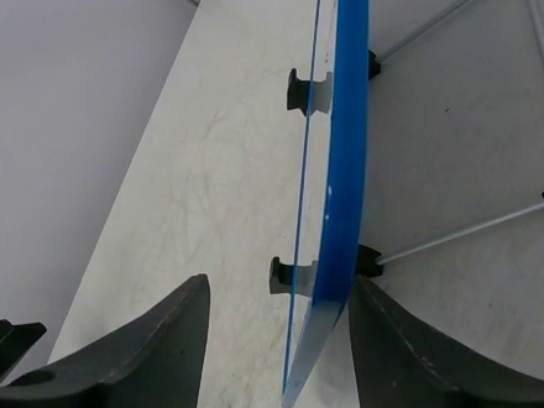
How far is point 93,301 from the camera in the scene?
659mm

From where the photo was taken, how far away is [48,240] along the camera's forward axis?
76.0 cm

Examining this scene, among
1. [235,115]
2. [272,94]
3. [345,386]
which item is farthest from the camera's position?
[235,115]

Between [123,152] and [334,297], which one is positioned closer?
[334,297]

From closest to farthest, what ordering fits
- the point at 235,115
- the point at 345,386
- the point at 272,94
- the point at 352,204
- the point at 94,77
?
the point at 352,204 → the point at 345,386 → the point at 272,94 → the point at 235,115 → the point at 94,77

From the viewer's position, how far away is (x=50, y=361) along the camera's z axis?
73.6 cm

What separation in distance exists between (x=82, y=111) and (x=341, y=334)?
0.64m

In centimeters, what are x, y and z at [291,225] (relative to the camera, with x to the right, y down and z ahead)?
(1.4, 1.6, 34.8)

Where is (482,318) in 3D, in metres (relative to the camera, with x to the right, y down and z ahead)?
(0.091, 0.050, 0.204)

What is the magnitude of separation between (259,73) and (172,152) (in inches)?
7.13

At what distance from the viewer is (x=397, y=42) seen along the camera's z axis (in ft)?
1.08

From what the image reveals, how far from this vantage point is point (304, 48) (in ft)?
1.44

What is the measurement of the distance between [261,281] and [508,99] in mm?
199

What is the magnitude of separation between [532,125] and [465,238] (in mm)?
60

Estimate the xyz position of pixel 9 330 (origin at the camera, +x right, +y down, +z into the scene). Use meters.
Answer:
(-0.225, 0.109, 0.408)

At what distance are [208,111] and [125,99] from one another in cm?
28.7

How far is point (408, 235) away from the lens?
256 millimetres

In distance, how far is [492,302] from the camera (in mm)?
203

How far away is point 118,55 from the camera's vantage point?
2.582ft

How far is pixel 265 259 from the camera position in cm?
35.7

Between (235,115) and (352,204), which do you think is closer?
(352,204)

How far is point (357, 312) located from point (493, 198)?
0.418 feet

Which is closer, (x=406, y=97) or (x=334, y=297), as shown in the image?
(x=334, y=297)
